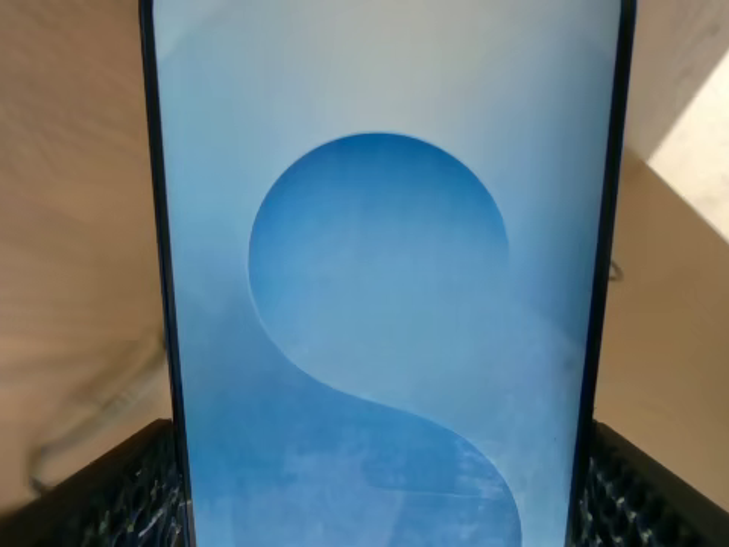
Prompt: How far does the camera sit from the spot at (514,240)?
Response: Somewhere near 83 mm.

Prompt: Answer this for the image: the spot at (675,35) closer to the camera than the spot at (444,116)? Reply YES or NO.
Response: NO

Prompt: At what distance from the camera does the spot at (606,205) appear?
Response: It's roughly 82 mm from the lens.

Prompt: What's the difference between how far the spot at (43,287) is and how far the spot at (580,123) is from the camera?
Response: My estimate is 96 mm.

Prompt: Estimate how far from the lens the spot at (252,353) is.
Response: 90 mm.

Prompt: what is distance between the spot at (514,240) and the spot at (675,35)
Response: Just about 424 mm.

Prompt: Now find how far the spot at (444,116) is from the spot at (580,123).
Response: Somewhere around 22 mm.

